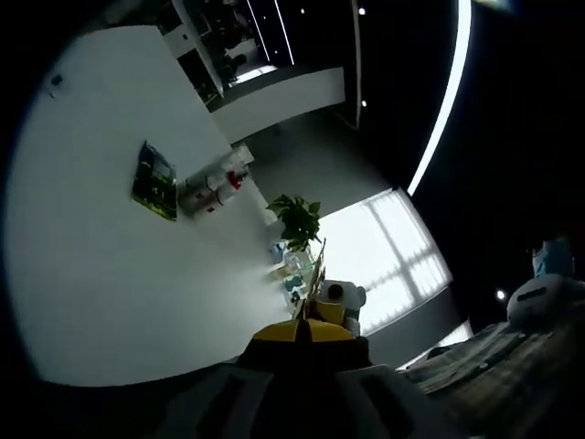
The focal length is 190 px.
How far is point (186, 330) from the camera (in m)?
0.224
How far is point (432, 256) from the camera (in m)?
2.325
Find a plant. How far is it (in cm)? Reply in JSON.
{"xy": [299, 215], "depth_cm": 120.6}
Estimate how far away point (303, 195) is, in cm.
291.7
